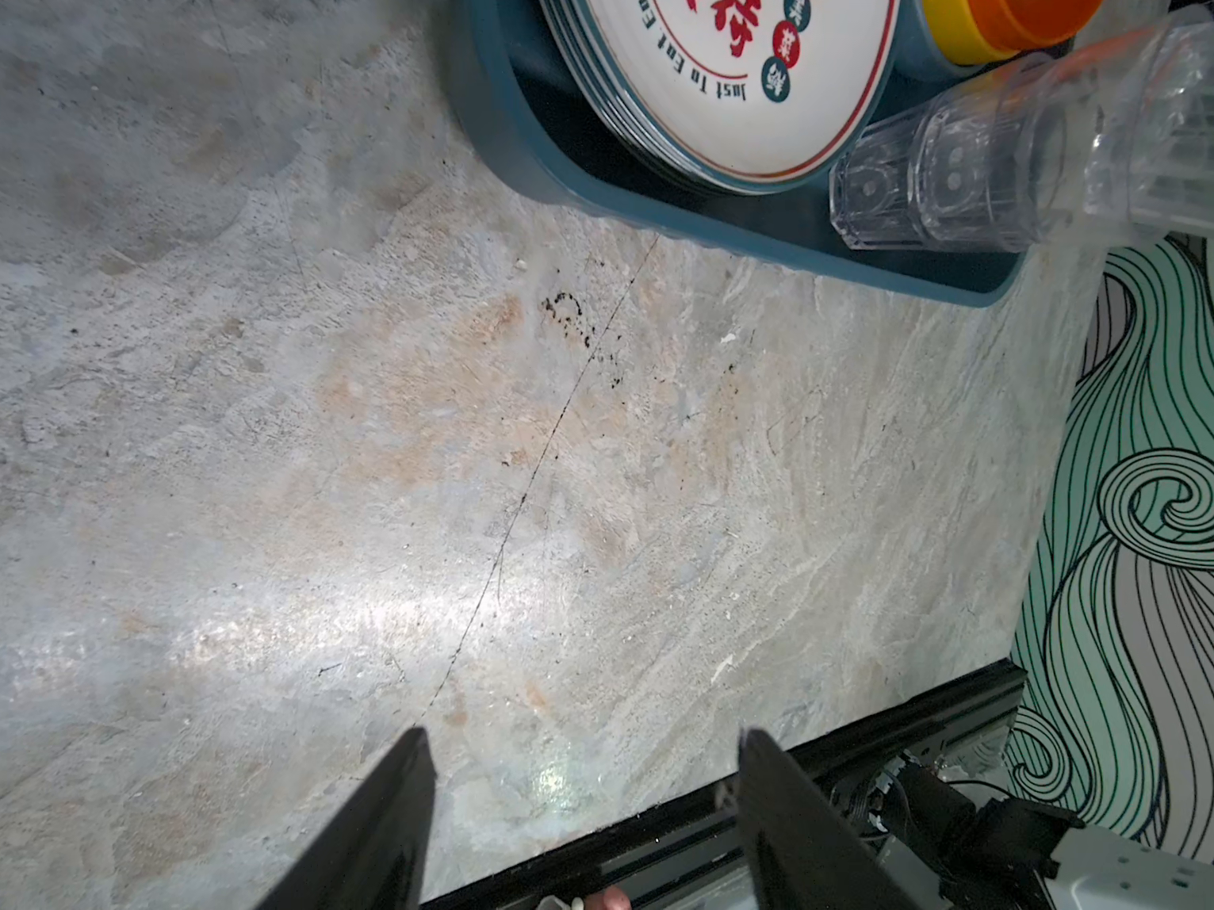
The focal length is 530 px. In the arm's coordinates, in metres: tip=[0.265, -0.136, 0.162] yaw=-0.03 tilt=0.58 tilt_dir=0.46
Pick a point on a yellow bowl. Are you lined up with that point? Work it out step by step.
Yellow bowl: at (963, 43)
Where the gripper would land: (390, 507)
Offset right in the picture ≈ 0.285 m
Offset up in the picture ≈ 0.204 m
Picture right, in the arm's axes = (cos(yaw), sin(yaw)) = (cos(-0.03), sin(-0.03)) = (1.000, -0.030)
Picture up, in the arm's axes = (-sin(yaw), cos(yaw)) = (0.030, 1.000)
Move = offset right × picture right + offset up × picture up = 0.285 × (1.000, -0.030) + 0.204 × (0.030, 1.000) = (0.291, 0.195) m
Goal = tip + move = (0.265, -0.136) + (0.291, 0.195) = (0.556, 0.059) m
Distance to move = √(0.291² + 0.195²) = 0.350 m
Lined up (within 0.02 m)? 0.350 ≥ 0.02, so no
